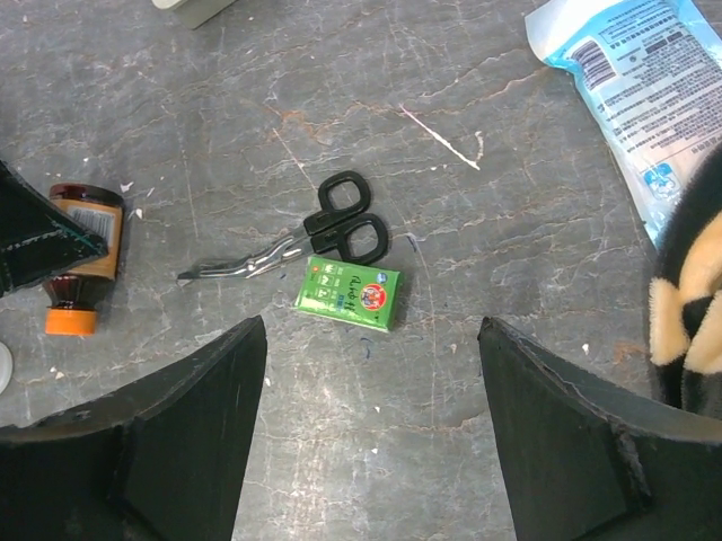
1. Which is nearer to the camera, would you say: point (93, 107) or point (272, 322)?
Point (272, 322).
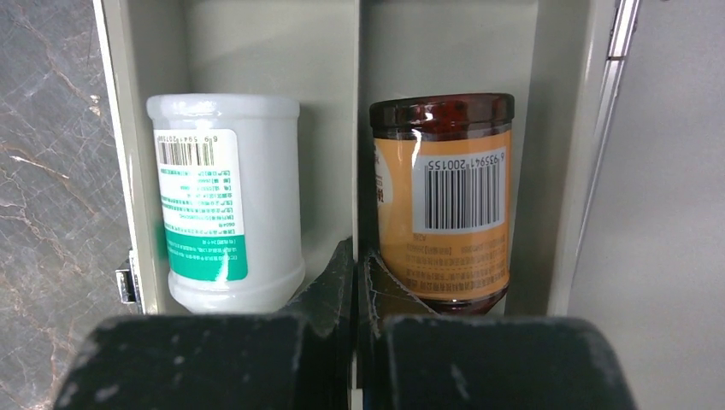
2. Which is nearer to the camera, would you say: point (90, 123) or point (227, 137)?
Point (227, 137).
